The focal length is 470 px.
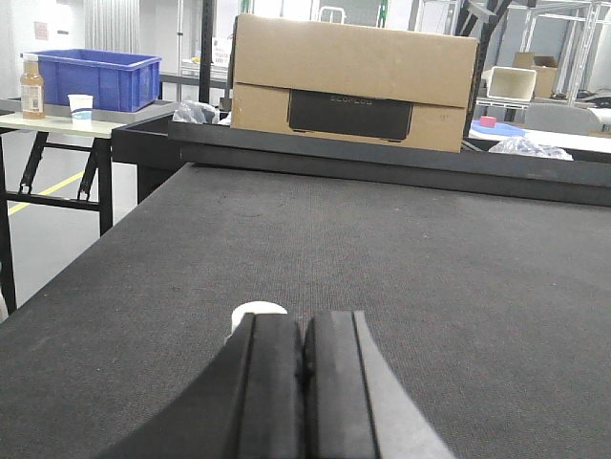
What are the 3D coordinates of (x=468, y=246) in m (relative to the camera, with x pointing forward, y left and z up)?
(0.644, -0.237, -0.051)

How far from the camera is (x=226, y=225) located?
0.643 m

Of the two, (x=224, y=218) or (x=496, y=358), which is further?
(x=224, y=218)

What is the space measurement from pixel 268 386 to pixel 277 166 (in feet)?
2.705

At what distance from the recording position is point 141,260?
51.7cm

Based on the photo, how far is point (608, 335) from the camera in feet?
1.467

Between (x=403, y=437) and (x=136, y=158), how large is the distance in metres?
1.193

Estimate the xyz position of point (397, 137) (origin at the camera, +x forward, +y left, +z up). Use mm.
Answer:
(895, -196, 135)

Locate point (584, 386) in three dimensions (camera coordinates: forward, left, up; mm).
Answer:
(372, -227, -139)

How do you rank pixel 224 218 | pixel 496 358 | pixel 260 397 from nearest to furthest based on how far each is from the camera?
pixel 260 397
pixel 496 358
pixel 224 218

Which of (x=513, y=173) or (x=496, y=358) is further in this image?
(x=513, y=173)

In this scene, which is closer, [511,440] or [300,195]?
[511,440]

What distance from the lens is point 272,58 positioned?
863 mm

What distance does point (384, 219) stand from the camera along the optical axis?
72.4 centimetres

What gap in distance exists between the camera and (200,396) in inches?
3.06

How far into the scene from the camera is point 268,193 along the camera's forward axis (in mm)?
802

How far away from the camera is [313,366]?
0.088 meters

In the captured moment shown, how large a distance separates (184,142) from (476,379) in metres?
0.669

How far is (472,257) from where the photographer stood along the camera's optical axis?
1.992 feet

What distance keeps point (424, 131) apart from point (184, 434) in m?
0.885

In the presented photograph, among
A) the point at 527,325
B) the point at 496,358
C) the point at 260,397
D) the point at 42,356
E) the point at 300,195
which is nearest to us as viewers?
the point at 260,397

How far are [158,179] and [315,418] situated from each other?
120.1 centimetres

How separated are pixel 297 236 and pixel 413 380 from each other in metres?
0.288
